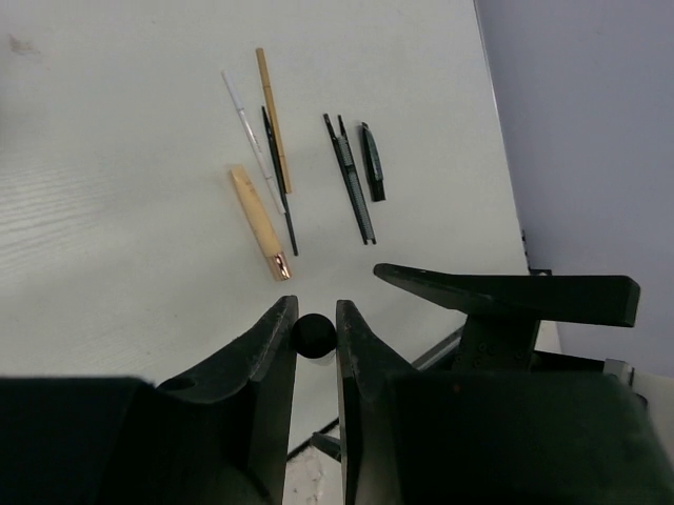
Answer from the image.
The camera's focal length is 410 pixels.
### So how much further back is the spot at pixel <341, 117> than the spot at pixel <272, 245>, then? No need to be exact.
My estimate is 3 in.

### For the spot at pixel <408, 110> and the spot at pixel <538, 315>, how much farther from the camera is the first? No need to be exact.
Depth difference is 14 in.

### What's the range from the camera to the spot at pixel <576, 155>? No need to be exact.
Somewhere near 26 in.

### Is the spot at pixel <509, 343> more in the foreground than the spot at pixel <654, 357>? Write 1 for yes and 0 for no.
1

